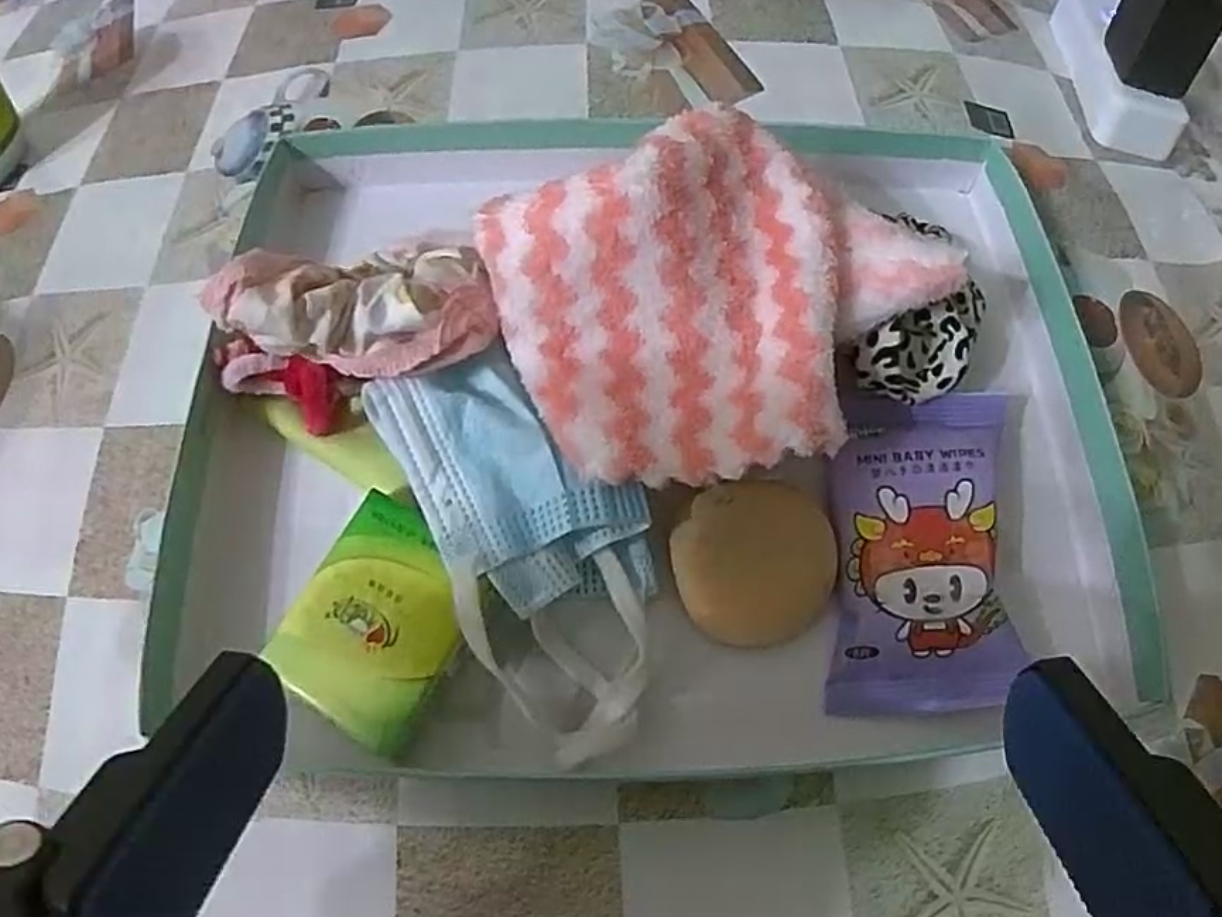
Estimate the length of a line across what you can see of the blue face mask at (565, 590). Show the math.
Real size ≈ 11.6 cm
Edges: (465, 362), (628, 734)
Size in the image = √((628 − 465)² + (734 − 362)²) = 406 px
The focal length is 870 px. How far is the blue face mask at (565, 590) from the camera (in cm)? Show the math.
Depth = focal length × real size ÷ size in the image = 870 × 11.6 ÷ 406 = 24.9 cm
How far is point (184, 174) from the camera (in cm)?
35.1
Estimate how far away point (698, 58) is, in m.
0.39
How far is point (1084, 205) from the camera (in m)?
0.36
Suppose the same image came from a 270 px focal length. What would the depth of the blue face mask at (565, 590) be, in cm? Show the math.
Depth = focal length × real size ÷ size in the image = 270 × 11.6 ÷ 406 = 7.7 cm
